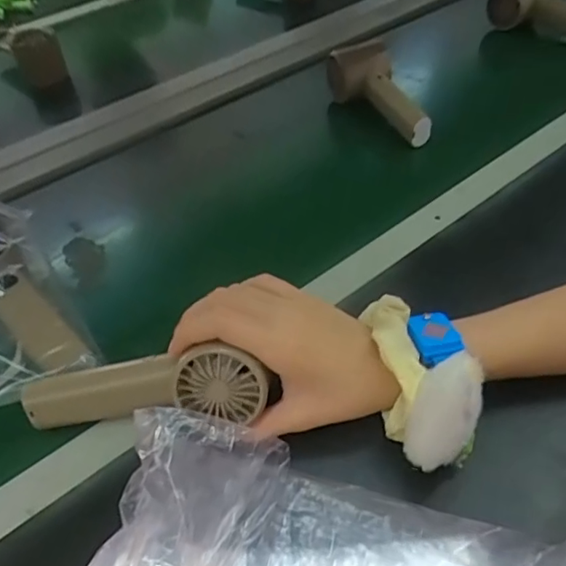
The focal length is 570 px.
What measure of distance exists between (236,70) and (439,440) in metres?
0.607

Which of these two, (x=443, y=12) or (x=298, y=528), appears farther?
(x=443, y=12)

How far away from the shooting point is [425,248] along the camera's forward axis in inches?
18.44

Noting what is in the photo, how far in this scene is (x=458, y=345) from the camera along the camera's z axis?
1.066ft

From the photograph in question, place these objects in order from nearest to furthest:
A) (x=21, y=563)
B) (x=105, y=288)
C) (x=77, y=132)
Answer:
(x=21, y=563) < (x=105, y=288) < (x=77, y=132)

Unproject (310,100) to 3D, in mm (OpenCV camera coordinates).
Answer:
(33, -214, 685)

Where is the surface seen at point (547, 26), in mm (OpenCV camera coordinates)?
(347, -335, 764)

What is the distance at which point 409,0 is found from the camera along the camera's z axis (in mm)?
873

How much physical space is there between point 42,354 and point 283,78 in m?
0.466

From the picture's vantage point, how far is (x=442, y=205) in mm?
506

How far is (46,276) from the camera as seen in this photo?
1.430ft

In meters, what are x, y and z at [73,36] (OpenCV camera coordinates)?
(-0.478, -0.560, 1.353)

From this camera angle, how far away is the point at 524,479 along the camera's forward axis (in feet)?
1.076

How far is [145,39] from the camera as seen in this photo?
4.534 ft

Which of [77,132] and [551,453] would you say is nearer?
[551,453]

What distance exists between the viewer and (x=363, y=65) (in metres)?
0.632

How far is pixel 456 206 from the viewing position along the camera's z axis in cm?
51.1

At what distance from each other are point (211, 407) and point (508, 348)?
0.582 feet

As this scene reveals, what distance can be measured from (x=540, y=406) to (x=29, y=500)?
32.0cm

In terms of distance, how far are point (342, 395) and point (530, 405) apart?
132 millimetres

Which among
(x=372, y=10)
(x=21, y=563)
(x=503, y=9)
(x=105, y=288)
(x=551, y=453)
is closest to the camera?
(x=21, y=563)

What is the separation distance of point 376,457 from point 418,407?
2.14 inches

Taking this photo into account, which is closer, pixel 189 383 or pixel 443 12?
pixel 189 383
